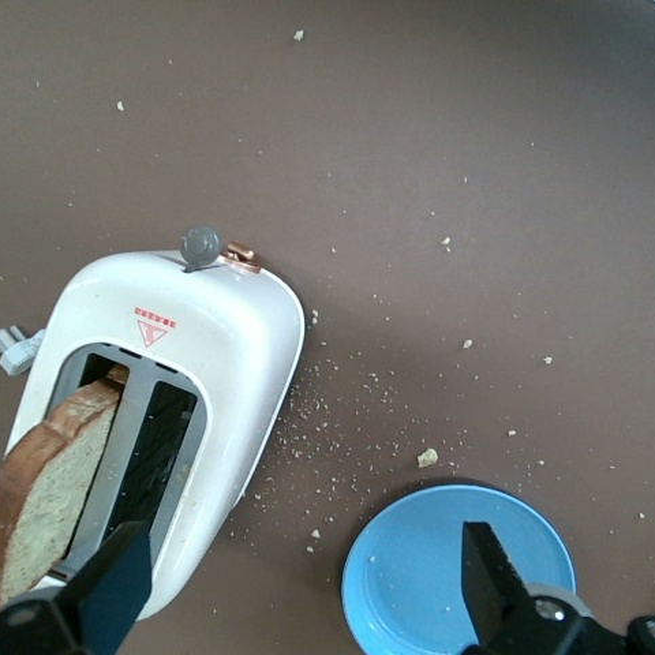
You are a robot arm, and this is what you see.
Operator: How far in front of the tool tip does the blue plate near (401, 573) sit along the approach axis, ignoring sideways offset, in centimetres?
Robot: 29.2 centimetres
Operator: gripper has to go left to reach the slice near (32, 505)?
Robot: Yep
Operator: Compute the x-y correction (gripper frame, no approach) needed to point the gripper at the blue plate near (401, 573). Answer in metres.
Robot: 0.063 metres to the right, then 0.179 metres down
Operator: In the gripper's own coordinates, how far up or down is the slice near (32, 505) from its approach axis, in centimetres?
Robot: 2.5 centimetres down
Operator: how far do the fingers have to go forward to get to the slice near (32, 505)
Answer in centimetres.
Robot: 7.8 centimetres
